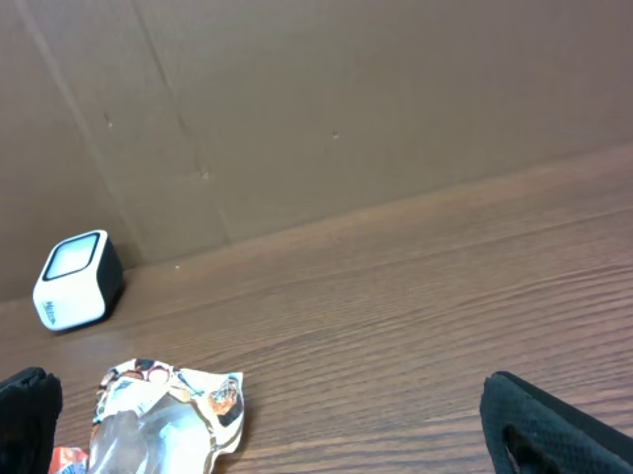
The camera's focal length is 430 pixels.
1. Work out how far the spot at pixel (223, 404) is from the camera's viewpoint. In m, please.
0.33 m
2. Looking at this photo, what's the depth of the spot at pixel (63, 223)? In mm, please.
638 mm
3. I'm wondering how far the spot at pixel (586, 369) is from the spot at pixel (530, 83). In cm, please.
40 cm
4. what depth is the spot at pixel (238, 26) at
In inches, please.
21 in
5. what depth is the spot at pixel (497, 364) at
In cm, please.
33 cm
